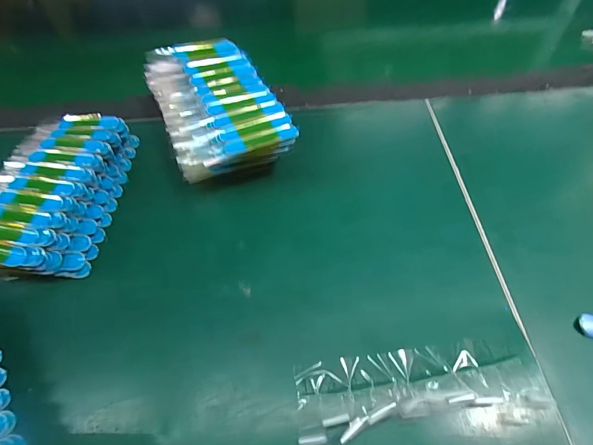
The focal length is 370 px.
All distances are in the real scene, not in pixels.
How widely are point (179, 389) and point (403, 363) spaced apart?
15.2 centimetres

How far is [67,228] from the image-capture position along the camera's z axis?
30.3cm

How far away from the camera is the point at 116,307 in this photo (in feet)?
0.967

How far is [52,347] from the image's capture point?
0.278 meters

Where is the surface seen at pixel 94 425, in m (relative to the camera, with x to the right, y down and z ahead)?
(-0.128, 0.130, 0.245)

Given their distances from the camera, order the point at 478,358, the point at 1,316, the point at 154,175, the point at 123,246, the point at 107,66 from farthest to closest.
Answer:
1. the point at 107,66
2. the point at 154,175
3. the point at 123,246
4. the point at 1,316
5. the point at 478,358

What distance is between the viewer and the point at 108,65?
1071 mm

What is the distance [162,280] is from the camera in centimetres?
31.0

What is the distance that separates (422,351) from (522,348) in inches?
2.67

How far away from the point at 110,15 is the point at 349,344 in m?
1.171

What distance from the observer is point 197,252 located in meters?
0.324

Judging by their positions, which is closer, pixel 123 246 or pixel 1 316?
pixel 1 316

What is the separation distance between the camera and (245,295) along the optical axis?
29.1 cm

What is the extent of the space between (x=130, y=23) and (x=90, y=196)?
100.7 centimetres

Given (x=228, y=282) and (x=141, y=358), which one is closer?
(x=141, y=358)

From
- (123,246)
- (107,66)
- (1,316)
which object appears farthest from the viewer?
(107,66)

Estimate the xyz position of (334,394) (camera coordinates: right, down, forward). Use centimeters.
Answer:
(2.5, 11.2, 24.1)

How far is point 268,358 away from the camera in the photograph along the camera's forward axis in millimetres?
262

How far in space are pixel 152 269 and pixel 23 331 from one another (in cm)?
9.4

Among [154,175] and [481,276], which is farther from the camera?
[154,175]

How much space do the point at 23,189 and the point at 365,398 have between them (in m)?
0.312

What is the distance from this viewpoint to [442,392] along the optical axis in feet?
0.762

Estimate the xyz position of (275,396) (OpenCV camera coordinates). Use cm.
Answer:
(-1.3, 11.4, 24.6)
